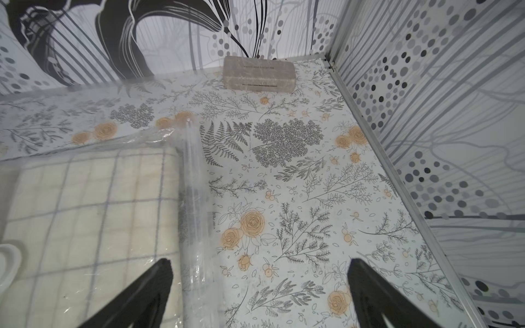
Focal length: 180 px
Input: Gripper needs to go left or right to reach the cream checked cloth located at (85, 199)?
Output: Left.
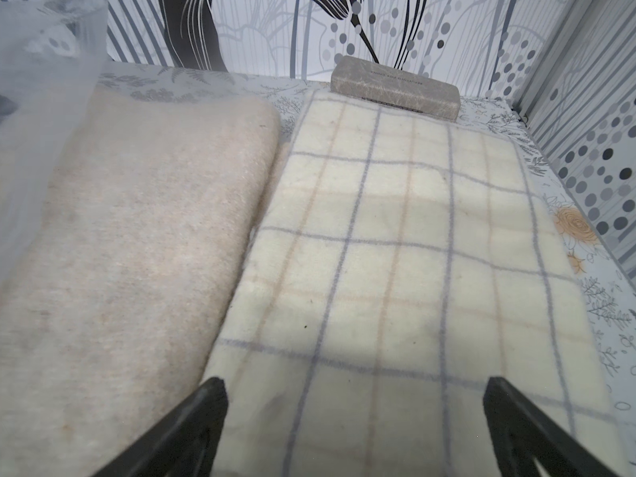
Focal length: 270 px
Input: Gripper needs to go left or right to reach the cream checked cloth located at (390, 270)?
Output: Right.
